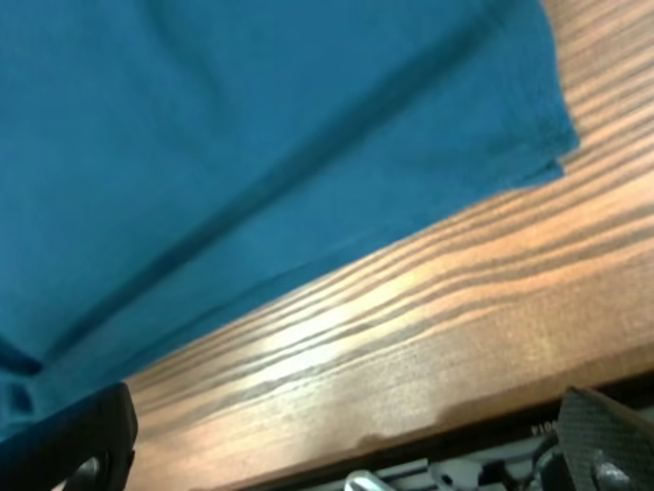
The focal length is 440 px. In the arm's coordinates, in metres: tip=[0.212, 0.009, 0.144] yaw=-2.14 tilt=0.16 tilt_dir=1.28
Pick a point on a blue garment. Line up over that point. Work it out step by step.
Blue garment: at (190, 147)
Going straight down, the gripper lands at: (404, 175)
Offset right in the picture ≈ -0.122 m
Offset up in the picture ≈ 0.009 m
Picture right, in the arm's axes = (cos(yaw), sin(yaw)) = (cos(-2.14), sin(-2.14)) = (-0.539, -0.842)
Picture up, in the arm's axes = (-sin(yaw), cos(yaw)) = (0.842, -0.539)
Move = offset right × picture right + offset up × picture up = -0.122 × (-0.539, -0.842) + 0.009 × (0.842, -0.539) = (0.073, 0.098) m
Goal = tip + move = (0.212, 0.009) + (0.073, 0.098) = (0.285, 0.107) m
Length of the move = √(0.073² + 0.098²) = 0.122 m
Lined up before the move (within 0.02 m)? 0.122 ≥ 0.02, so no
